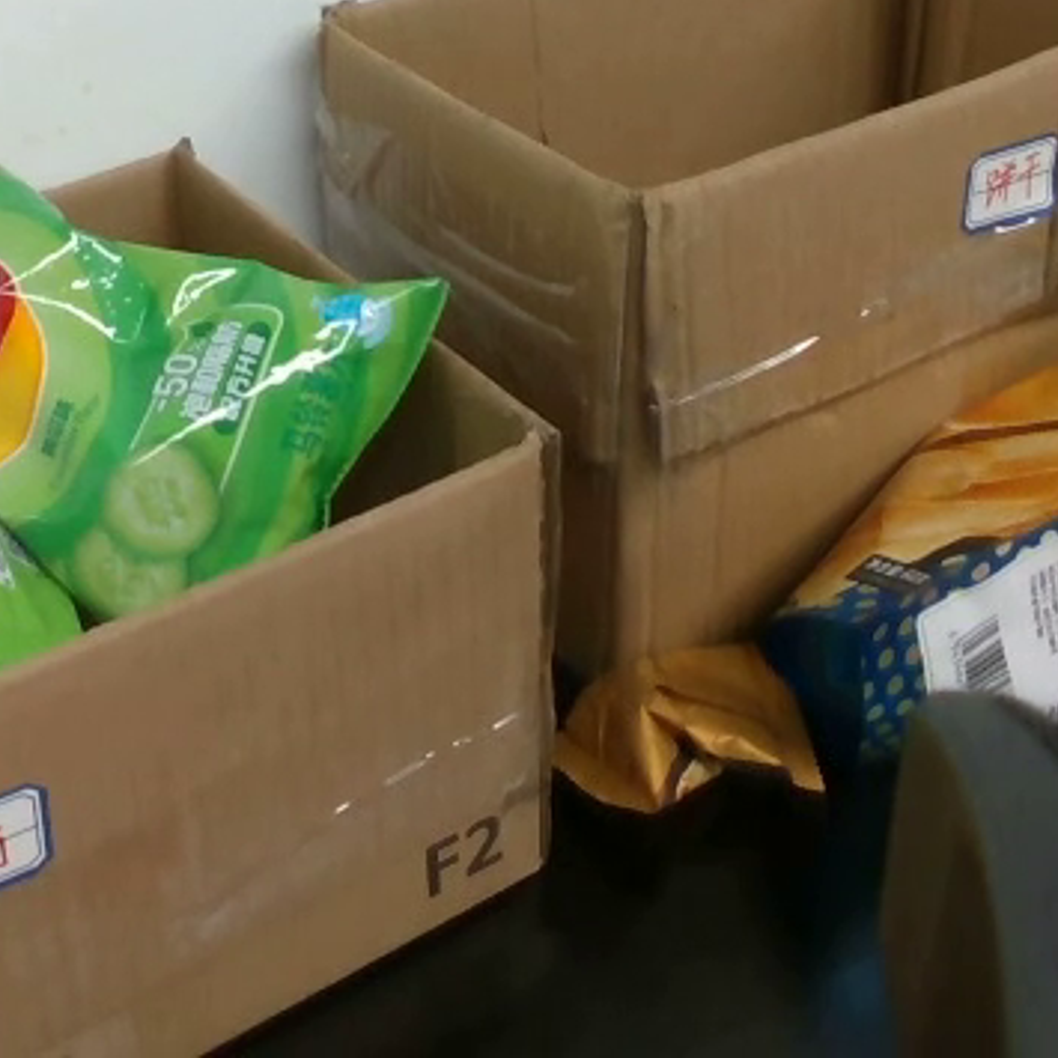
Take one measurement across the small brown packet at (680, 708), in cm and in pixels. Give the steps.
Physical size: about 4.2 cm
Edges: (674, 655), (691, 791)
Size in pixels = sqrt((691 - 674)^2 + (791 - 655)^2) = 137 px
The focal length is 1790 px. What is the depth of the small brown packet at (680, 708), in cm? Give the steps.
Depth = focal length * physical size / size in pixels = 1790 * 4.2 / 137 = 54.9 cm
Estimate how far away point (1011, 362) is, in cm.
57.3
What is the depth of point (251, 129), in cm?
61.4
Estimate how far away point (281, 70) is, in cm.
60.9
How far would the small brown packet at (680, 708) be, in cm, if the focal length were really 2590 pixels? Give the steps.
Depth = focal length * physical size / size in pixels = 2590 * 4.2 / 137 = 79.4 cm
